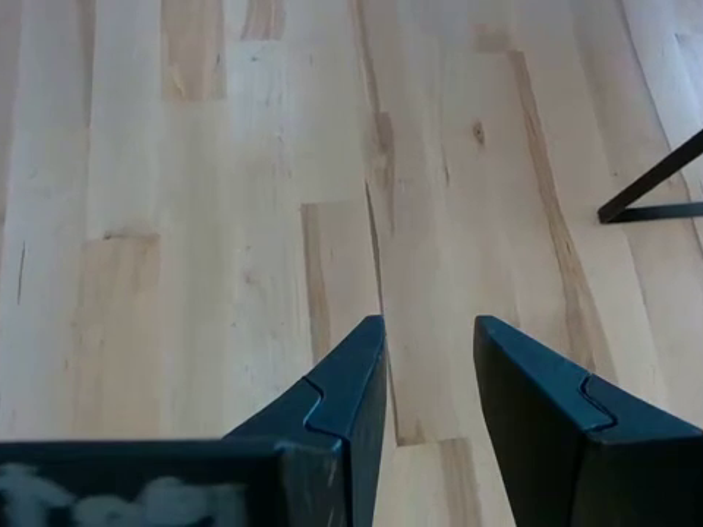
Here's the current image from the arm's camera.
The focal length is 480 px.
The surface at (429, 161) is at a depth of 0.32 m.
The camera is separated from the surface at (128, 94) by 0.33 m.
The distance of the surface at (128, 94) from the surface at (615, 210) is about 0.33 m.
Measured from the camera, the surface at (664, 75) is 0.35 m away.
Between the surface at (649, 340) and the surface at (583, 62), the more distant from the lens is the surface at (583, 62).
